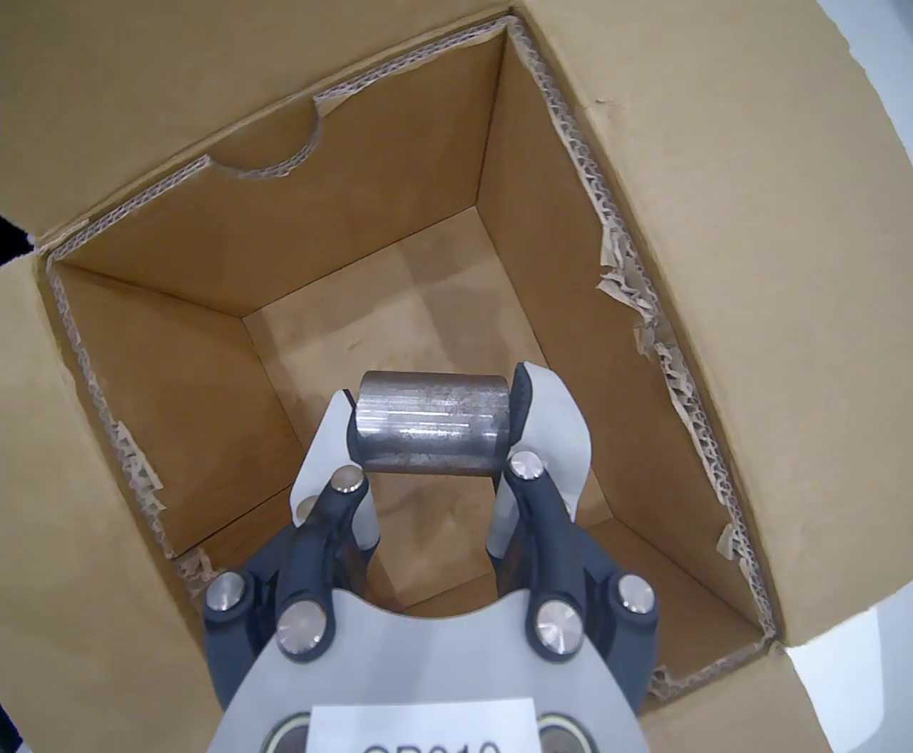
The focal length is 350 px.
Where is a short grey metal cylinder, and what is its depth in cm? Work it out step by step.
Pixel: (429, 422)
Edge pixels: (428, 474), (432, 373)
Apparent size = √((432 − 428)² + (474 − 373)²) = 101 px
True size ≈ 3.4 cm
Depth = focal length × true size / apparent size = 350 × 3.4 / 101 = 11.8 cm
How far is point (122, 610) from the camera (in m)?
0.130
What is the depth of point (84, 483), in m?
0.131
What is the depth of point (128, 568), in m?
0.130
